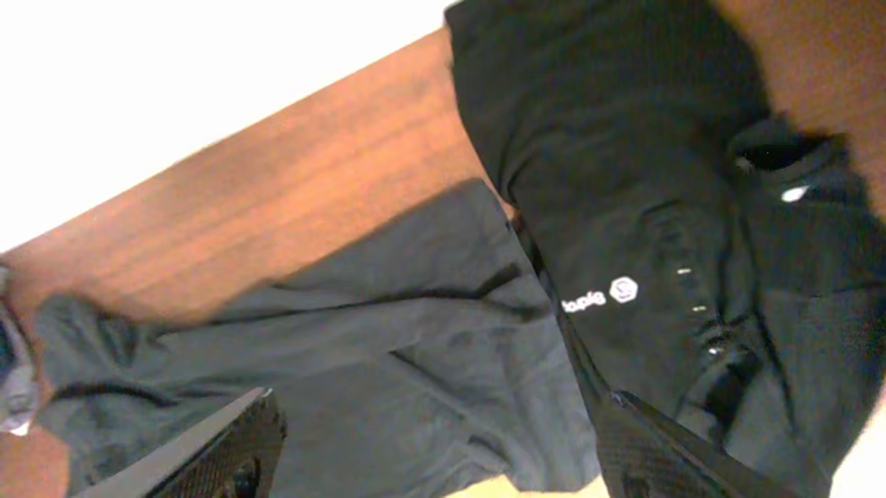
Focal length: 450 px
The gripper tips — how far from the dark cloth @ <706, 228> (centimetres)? 41
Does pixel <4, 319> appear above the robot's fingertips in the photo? yes
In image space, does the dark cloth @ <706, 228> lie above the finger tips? yes
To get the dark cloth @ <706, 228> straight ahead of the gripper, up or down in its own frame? down
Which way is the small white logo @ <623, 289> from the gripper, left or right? right
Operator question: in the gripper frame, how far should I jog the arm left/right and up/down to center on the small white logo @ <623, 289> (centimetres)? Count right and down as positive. (17, 14)
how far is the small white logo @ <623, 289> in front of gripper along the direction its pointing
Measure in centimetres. 30
